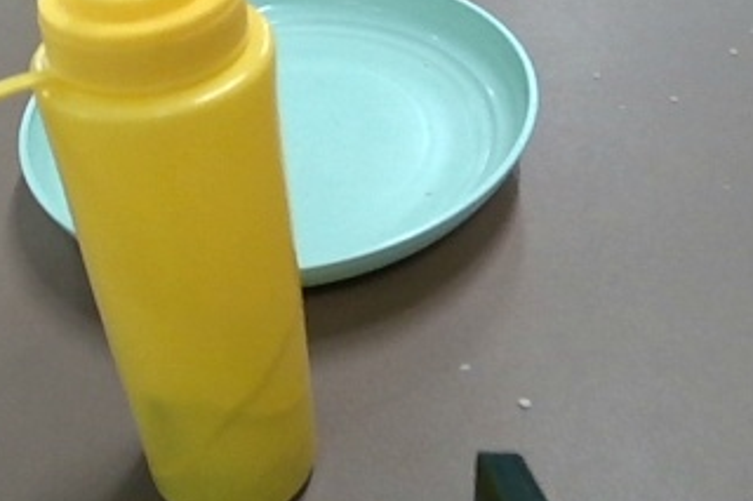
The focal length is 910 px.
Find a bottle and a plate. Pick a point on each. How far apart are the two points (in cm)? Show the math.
Bottle: at (154, 64), depth ≈ 15.5 cm
Plate: at (408, 90), depth ≈ 38.2 cm
Difference in the image plane ≈ 7.6 cm
Depth difference = 38.2 - 15.5 = 22.7 cm
Total distance = sqrt(difference in the image plane^2 + depth difference^2) = sqrt(7.6^2 + 22.7^2) = 23.9 cm
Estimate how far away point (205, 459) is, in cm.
21.5
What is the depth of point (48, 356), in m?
0.295
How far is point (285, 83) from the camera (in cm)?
39.4
